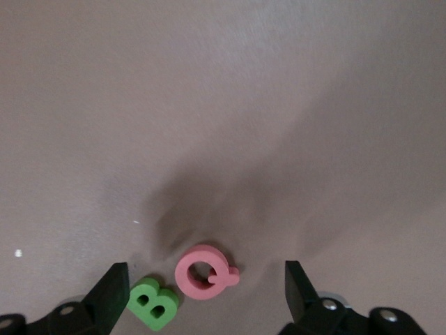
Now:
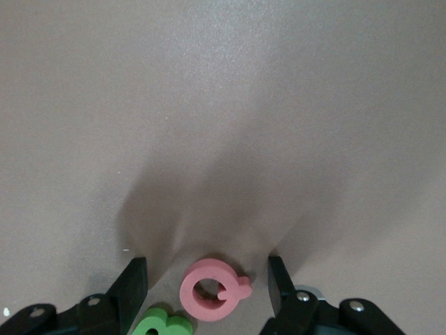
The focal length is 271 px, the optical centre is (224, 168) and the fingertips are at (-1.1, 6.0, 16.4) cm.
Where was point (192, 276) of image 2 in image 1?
[188, 257]
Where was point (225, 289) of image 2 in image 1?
[216, 274]
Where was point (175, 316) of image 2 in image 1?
[165, 289]
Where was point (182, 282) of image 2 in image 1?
[179, 261]
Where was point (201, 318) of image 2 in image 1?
[189, 295]
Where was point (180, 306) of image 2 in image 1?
[173, 281]
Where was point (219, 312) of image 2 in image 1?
[206, 293]
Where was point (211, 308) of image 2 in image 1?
[199, 288]
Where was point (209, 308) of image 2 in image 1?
[198, 287]
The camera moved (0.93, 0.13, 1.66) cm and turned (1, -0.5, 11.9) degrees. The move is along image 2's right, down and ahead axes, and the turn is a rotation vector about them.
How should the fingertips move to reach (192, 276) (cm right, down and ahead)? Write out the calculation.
Same point in image 1: (188, 257)
Lens distortion: small
Without the rotation = (188, 257) rotated by (-1, 0.5, -11.9) degrees = (210, 267)
Shift in x = 210 - 192 = 18 px
Pixels from centre = 210 - 224 = -14 px
Depth = (focal length * move right - pixels from centre * move ahead) / shift = (271 * 0.93 - (-14) * 1.66) / 18 = (252.03 - (-23.24)) / 18 = 275.27 / 18 = 15.3 cm
Right of the camera = (x - centre x) * depth / focal length = (192 - 224) * 15.3 / 271 = -1.8 cm
Down from the camera = (y - centre y) * depth / focal length = (276 - 168) * 15.3 / 271 = 6.1 cm
From the fingertips = (right, down, depth) - fingertips = (-1.8, 6.1, 15.3) - (-1.1, 6.0, 16.4) = (-0.7, 0.1, -1.1) cm
Would closing now pinch that exact spot? yes
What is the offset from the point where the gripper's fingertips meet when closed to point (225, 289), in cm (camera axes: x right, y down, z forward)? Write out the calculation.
Same point in image 1: (216, 274)
Lens distortion: small
Without the rotation = (216, 274) rotated by (-1, 0.5, -11.9) degrees = (241, 279)
Shift in x = 241 - 225 = 16 px
Pixels from centre = 241 - 224 = 17 px
Depth = (focal length * move right - pixels from centre * move ahead) / shift = (271 * 0.93 - 17 * 1.66) / 16 = (252.03 - 28.22) / 16 = 223.81 / 16 = 14.0 cm
Right of the camera = (x - centre x) * depth / focal length = (225 - 224) * 14.0 / 271 = 0.1 cm
Down from the camera = (y - centre y) * depth / focal length = (289 - 168) * 14.0 / 271 = 6.3 cm
From the fingertips = (right, down, depth) - fingertips = (0.1, 6.3, 14.0) - (-1.1, 6.0, 16.4) = (1.2, 0.3, -2.4) cm
Would closing now pinch that exact spot? yes
